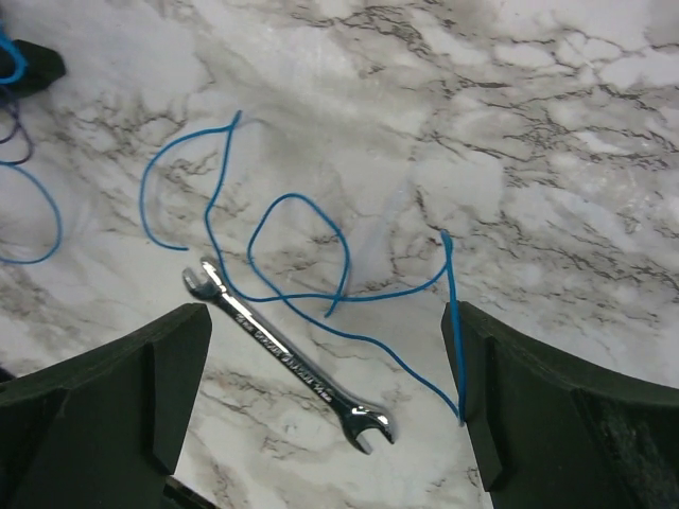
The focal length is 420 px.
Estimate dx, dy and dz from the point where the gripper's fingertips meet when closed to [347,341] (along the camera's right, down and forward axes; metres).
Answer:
(0.009, 0.026, 0.077)

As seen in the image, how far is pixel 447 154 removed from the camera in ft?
0.629

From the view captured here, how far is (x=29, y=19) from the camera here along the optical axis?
0.754 feet

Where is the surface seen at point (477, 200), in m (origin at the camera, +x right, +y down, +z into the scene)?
(0.063, -0.026, 0.193)

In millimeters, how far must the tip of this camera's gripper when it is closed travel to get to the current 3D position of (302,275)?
77

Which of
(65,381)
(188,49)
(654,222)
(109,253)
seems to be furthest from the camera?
(109,253)

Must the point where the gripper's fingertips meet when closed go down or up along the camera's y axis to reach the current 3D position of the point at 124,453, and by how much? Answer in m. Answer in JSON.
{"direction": "down", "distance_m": 0.024}

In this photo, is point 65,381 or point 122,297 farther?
point 122,297

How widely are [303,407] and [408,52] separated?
0.196 meters

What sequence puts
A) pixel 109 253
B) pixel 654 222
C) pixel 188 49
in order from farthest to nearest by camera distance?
pixel 109 253
pixel 188 49
pixel 654 222

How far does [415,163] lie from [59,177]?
21.2 centimetres

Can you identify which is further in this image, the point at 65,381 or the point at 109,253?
the point at 109,253

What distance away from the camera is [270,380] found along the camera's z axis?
0.800 feet

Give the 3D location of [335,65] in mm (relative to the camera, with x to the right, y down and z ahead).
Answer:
(-3, -90, 195)

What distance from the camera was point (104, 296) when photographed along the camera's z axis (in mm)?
261

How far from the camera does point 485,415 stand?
11.0 centimetres

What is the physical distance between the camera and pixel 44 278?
0.887 feet

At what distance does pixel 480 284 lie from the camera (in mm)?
201

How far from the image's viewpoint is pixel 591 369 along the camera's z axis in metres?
0.083

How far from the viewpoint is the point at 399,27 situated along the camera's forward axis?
0.605 ft

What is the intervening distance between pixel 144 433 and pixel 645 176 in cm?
20.6

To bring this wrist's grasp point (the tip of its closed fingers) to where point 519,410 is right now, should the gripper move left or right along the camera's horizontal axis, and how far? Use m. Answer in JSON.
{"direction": "right", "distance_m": 0.044}

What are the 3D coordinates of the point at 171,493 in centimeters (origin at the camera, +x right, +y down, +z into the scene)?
(-11.6, 16.1, 27.9)

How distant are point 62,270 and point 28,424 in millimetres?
241

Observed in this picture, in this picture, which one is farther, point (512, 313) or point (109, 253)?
point (109, 253)

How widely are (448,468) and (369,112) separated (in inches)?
7.59
